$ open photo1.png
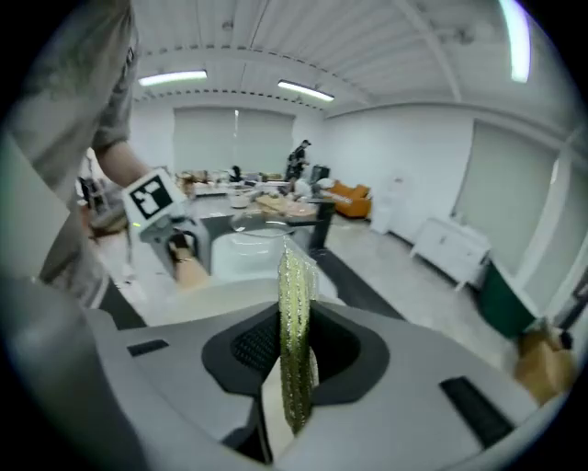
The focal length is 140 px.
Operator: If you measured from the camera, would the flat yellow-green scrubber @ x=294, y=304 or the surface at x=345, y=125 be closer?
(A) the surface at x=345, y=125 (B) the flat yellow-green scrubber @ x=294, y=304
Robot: (B) the flat yellow-green scrubber @ x=294, y=304
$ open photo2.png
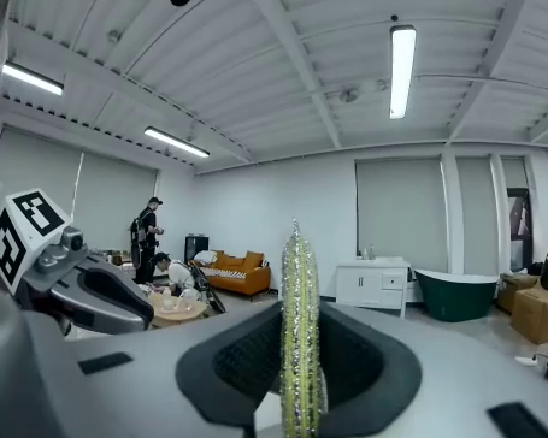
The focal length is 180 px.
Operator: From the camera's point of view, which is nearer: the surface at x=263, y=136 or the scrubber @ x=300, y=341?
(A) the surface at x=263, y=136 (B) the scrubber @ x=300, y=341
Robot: (B) the scrubber @ x=300, y=341
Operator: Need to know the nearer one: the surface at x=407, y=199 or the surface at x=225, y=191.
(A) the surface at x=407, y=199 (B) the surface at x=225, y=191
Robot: (A) the surface at x=407, y=199
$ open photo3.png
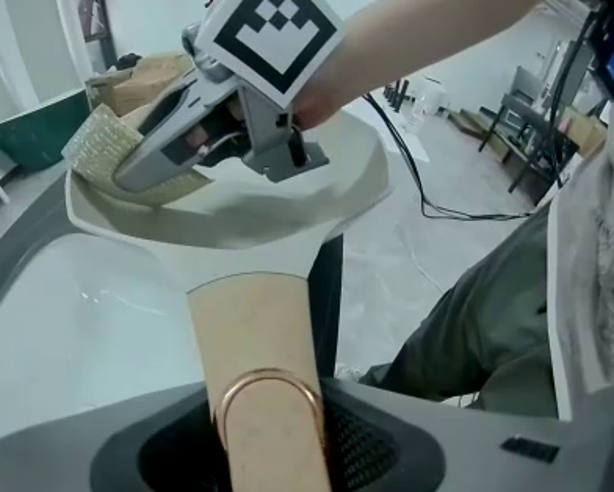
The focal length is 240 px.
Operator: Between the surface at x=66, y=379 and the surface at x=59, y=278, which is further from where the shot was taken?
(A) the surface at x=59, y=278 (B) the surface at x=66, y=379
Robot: (A) the surface at x=59, y=278
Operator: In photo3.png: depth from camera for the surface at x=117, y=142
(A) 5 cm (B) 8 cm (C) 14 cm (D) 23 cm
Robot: (C) 14 cm
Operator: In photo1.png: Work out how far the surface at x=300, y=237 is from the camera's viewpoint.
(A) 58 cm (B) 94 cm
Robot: (A) 58 cm
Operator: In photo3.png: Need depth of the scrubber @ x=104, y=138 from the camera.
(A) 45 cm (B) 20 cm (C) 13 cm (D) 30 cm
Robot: (C) 13 cm
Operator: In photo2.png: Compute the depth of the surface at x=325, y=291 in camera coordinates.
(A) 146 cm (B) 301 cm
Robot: (B) 301 cm
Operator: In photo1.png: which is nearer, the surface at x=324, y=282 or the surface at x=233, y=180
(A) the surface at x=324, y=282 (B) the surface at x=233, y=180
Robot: (A) the surface at x=324, y=282
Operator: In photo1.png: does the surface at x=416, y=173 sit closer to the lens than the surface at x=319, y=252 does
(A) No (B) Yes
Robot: (A) No
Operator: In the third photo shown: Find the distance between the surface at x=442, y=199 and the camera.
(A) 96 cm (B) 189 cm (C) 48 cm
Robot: (B) 189 cm
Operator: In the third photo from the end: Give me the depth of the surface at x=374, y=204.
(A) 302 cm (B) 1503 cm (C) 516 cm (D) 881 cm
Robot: (A) 302 cm
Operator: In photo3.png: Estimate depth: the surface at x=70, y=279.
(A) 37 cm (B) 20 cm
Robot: (B) 20 cm
